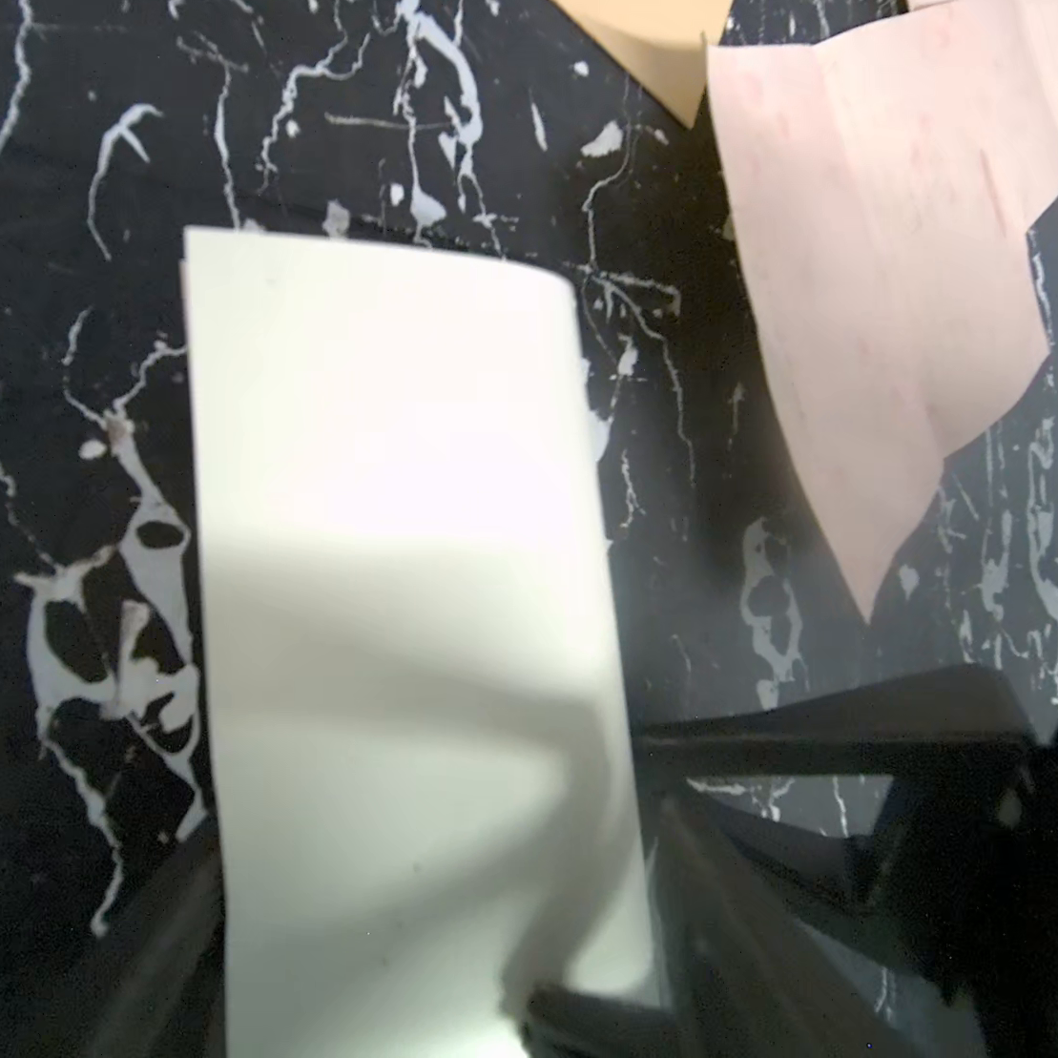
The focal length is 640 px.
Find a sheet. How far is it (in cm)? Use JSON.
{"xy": [887, 257], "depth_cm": 21.7}
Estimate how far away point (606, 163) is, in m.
0.163
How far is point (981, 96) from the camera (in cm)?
25.5
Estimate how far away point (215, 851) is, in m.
0.084
